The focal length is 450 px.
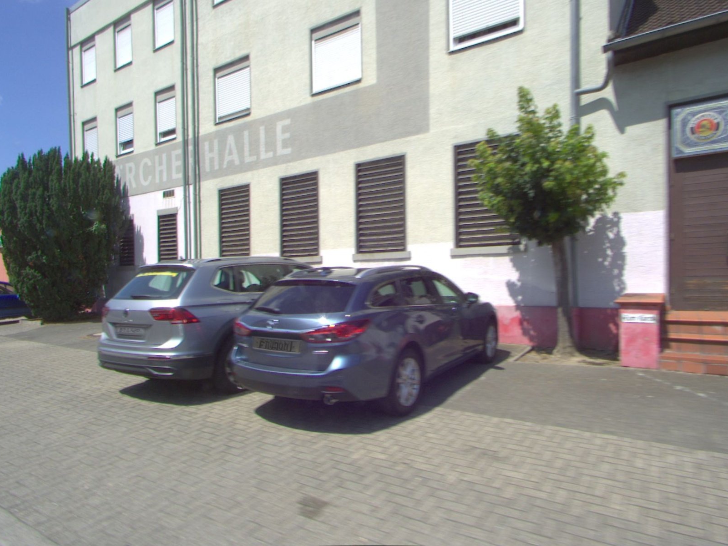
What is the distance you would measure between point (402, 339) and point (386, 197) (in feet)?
20.4

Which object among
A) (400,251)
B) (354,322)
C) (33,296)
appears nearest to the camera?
(354,322)

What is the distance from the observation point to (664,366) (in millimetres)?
5742

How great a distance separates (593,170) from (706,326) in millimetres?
2532

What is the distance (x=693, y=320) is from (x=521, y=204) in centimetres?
282

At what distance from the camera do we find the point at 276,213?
38.7 feet

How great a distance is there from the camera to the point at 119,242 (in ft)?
50.8

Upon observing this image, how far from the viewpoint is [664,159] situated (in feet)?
23.3

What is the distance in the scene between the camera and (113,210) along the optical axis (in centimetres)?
1483

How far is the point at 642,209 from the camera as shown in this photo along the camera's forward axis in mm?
7286

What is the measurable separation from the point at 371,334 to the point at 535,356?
4643 millimetres

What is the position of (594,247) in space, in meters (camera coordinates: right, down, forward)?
(3.99, -0.42, 7.67)

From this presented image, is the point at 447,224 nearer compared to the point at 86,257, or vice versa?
the point at 447,224

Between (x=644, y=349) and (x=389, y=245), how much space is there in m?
5.50

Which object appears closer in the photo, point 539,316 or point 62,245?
point 539,316

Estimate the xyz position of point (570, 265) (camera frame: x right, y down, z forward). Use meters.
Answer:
(3.38, -0.11, 7.26)

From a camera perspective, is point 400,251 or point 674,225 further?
point 400,251

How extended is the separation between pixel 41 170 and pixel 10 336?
16.6ft

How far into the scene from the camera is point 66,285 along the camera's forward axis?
557 inches

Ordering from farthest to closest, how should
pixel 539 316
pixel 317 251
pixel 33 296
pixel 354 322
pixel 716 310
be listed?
1. pixel 33 296
2. pixel 317 251
3. pixel 539 316
4. pixel 716 310
5. pixel 354 322

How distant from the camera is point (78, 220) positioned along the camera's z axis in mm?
13817

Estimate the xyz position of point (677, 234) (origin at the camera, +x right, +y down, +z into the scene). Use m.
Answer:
(5.00, -0.60, 7.07)

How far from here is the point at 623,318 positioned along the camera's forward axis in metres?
7.35
